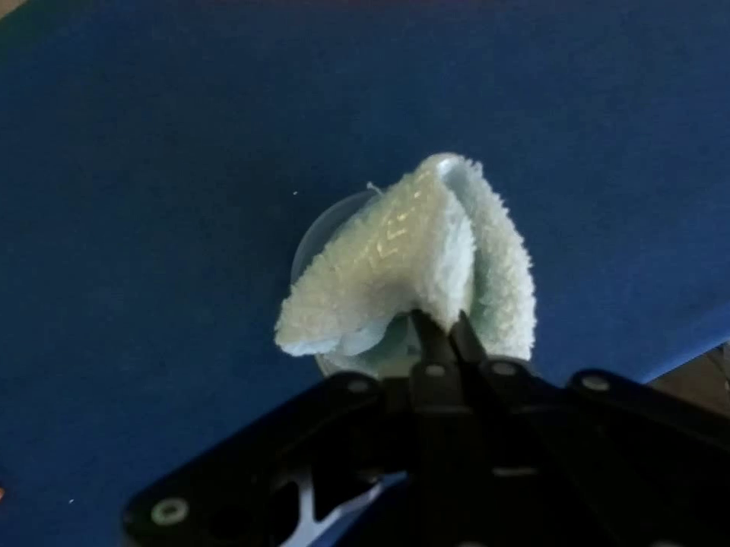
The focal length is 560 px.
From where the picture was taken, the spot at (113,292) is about 29.5 cm away.
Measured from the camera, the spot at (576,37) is 28.4 cm away.
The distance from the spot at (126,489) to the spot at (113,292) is 12.2 cm.
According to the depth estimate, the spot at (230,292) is 30.1 cm from the camera.
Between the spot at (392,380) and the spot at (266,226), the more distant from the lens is the spot at (266,226).
